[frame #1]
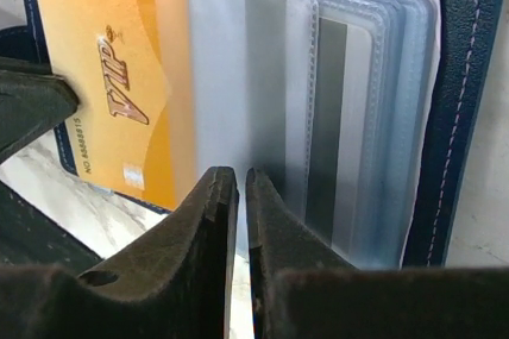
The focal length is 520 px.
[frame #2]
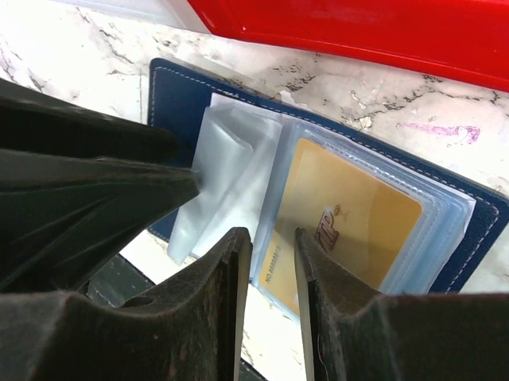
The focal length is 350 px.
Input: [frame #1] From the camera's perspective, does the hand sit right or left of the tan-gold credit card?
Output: Right
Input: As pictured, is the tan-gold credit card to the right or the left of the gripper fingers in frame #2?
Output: Right
